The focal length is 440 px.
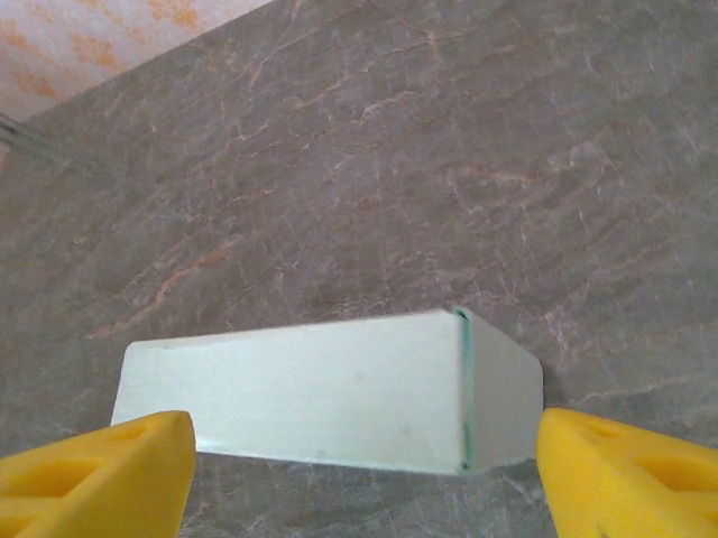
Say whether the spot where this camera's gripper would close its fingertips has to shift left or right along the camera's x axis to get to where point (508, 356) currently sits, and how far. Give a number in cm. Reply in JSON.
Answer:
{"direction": "right", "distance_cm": 4.7}

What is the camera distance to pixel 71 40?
18.99 inches

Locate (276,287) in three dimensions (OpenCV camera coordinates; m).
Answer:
(-0.058, 0.015, 0.294)

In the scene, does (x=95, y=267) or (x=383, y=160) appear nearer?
(x=383, y=160)

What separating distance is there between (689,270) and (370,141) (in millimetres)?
190

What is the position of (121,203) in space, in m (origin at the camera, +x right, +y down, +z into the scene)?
(-0.239, -0.061, 0.431)

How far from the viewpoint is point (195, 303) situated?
331 mm

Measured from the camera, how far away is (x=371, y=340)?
0.409 ft

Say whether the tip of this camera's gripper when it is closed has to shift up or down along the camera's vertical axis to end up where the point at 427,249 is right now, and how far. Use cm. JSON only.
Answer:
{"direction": "up", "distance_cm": 4.4}

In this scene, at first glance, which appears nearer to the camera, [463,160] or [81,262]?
[463,160]

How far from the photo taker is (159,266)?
0.368m

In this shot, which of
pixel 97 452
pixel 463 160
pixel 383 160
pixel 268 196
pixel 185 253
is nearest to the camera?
pixel 97 452

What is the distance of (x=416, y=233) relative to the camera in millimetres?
251

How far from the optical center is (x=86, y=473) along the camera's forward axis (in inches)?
2.80

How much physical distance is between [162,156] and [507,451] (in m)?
0.406

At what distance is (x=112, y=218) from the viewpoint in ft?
1.416

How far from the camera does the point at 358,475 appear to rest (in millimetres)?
226

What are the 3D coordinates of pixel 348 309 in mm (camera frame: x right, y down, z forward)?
(-9, 26, 260)

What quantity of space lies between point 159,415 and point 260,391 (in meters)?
0.055

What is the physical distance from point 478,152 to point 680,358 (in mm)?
139

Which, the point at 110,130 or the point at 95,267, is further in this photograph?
the point at 110,130

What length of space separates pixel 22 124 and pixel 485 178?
722 millimetres

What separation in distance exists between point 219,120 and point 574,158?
0.978 feet

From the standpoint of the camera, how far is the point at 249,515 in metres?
0.252

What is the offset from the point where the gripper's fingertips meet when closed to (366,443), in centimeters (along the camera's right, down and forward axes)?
(0.0, 1.2, 2.3)

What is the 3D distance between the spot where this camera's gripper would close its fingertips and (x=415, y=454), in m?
0.023

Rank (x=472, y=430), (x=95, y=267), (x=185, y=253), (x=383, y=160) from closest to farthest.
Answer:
(x=472, y=430)
(x=383, y=160)
(x=185, y=253)
(x=95, y=267)
